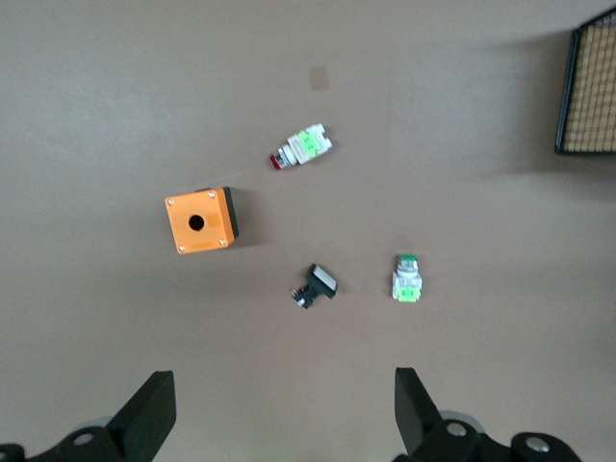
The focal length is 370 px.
Query: Roughly how far is the spot at pixel (x=501, y=216) from the spot at pixel (x=109, y=304) in the actual scene? (in cm) Reply in plain English.
Result: Best guess: 61.5 cm.
Query: Can you tell if the spot at pixel (x=242, y=251) is more than 30 cm away from the camera? Return a boolean.
Result: true
Query: How far do you reckon the spot at pixel (x=242, y=251) is from the spot at pixel (x=474, y=248)? (in cm) Reply in plain English.
Result: About 34.2 cm, straight-line.
Query: Measure the straight-line distance from the spot at pixel (x=121, y=166) to the spot at pixel (x=371, y=42). (in cm) Reply in plain English.
Result: Estimated: 39.2 cm.
Query: The spot at pixel (x=371, y=42) is how far from the camera? (in cm) Reply in plain English.
Result: Somewhere near 48.7 cm.
